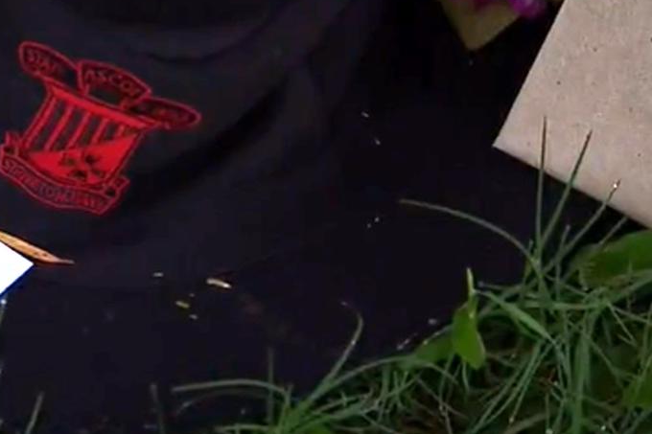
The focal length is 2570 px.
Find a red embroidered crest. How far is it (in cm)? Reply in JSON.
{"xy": [82, 130], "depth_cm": 85.8}
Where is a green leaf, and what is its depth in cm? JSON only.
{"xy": [468, 331], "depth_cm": 83.7}
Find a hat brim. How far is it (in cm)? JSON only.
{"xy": [222, 311], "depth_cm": 87.3}
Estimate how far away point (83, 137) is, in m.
0.860
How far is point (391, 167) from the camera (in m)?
0.907
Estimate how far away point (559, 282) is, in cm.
87.5
